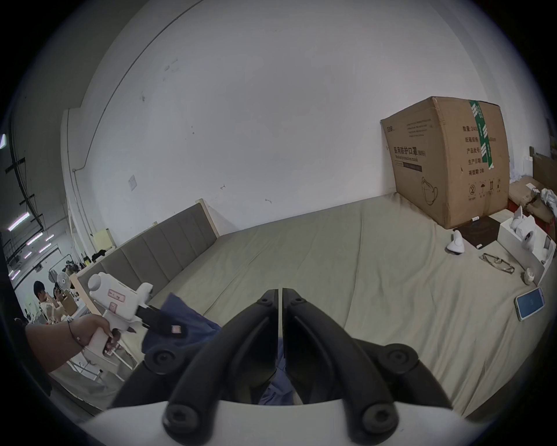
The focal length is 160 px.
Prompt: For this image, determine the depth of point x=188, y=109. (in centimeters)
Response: about 106.0 centimeters

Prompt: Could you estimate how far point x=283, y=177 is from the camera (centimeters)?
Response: about 113.0 centimeters

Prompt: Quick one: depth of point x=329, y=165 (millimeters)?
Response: about 1017 millimeters

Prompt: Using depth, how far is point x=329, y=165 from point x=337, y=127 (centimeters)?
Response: about 26.4 centimeters

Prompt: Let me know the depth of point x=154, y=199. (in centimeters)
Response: about 154.3 centimeters

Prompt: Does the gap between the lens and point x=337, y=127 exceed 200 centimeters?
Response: no

